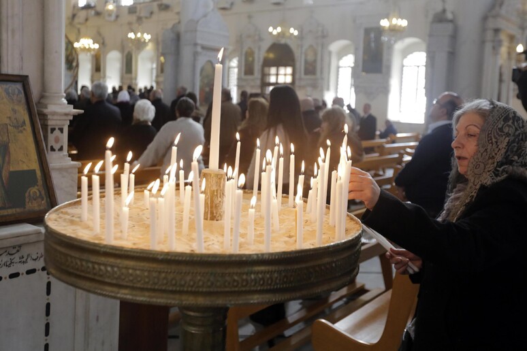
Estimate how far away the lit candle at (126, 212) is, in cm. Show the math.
Edge pixels: (130, 191), (122, 238)
True size: about 10.9 cm
Size in the image = sqrt((130 - 122)^2 + (238 - 191)^2) = 48 px
Focal length: about 600 px
Distance from the camera = focal length * true size / size in the image = 600 * 10.9 / 48 = 136.2 cm
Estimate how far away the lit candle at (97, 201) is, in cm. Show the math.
Edge pixels: (98, 162), (95, 232)
True size: about 16.9 cm
Size in the image = sqrt((98 - 95)^2 + (232 - 162)^2) = 70 px
Distance from the camera = focal length * true size / size in the image = 600 * 16.9 / 70 = 144.9 cm
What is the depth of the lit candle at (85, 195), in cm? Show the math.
Edge pixels: (86, 164), (82, 220)
True size: about 14.4 cm
Size in the image = sqrt((86 - 82)^2 + (220 - 164)^2) = 56 px
Distance from the camera = focal length * true size / size in the image = 600 * 14.4 / 56 = 154.3 cm
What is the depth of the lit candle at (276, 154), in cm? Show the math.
Edge pixels: (278, 136), (274, 168)
True size: about 10.5 cm
Size in the image = sqrt((278 - 274)^2 + (168 - 136)^2) = 32 px
Distance from the camera = focal length * true size / size in the image = 600 * 10.5 / 32 = 196.9 cm
